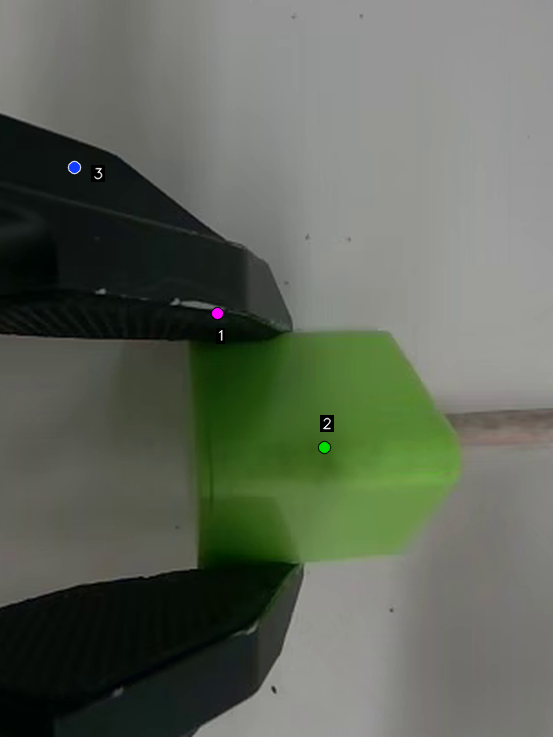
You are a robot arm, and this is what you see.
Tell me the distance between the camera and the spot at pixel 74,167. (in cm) 6.3 centimetres
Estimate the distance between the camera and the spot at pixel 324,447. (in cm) 8.1 centimetres
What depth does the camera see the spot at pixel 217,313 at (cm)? 7.6 centimetres
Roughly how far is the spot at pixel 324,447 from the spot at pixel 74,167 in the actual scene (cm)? 4.0 centimetres
